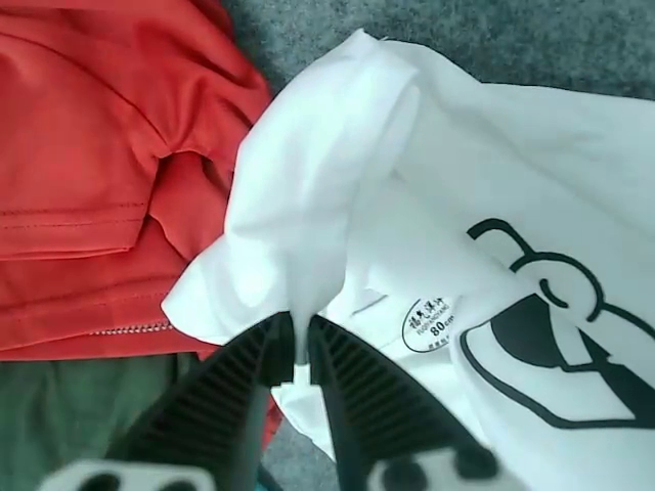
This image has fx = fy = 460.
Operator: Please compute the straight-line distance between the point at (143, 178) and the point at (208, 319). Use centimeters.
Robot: 6.3
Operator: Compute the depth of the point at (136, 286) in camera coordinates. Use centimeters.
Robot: 17.9
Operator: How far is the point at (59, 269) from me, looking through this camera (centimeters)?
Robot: 18.5
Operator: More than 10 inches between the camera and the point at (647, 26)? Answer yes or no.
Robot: No
